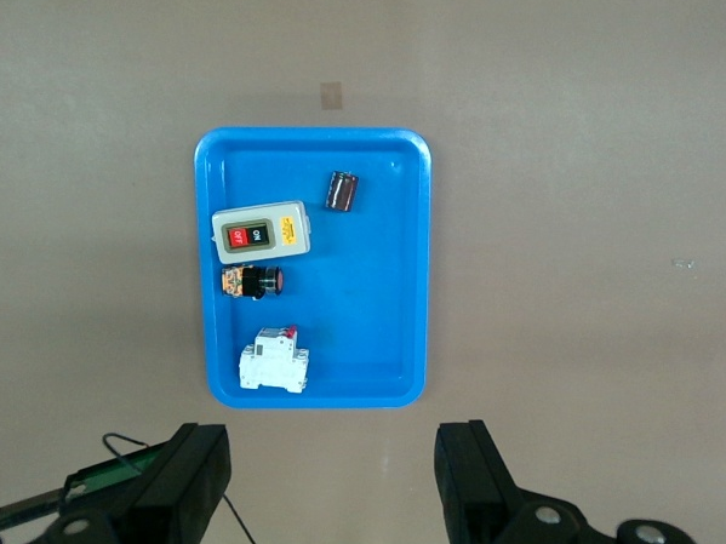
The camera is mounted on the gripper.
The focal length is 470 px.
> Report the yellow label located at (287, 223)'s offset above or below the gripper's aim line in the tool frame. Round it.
Shift 0.08 metres up.
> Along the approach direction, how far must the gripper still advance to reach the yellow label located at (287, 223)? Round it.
Still 0.35 metres.
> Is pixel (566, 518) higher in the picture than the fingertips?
No.
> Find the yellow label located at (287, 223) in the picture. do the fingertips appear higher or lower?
The fingertips are lower in the picture.
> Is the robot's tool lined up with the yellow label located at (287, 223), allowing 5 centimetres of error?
no
